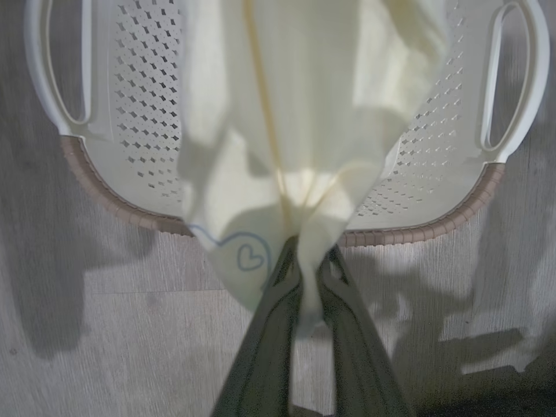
| which farther the surface at (7, 179) vs the surface at (141, 192) | the surface at (7, 179) |
| lens-to-surface at (19, 103) distance | 362 millimetres |
| nearer item, the surface at (39, 219) vs the surface at (169, 14) | the surface at (169, 14) |
| the surface at (358, 260) to the surface at (141, 192) straight line | 245 millimetres |
| est. distance the surface at (19, 103) to the surface at (39, 219) | 143 millimetres |
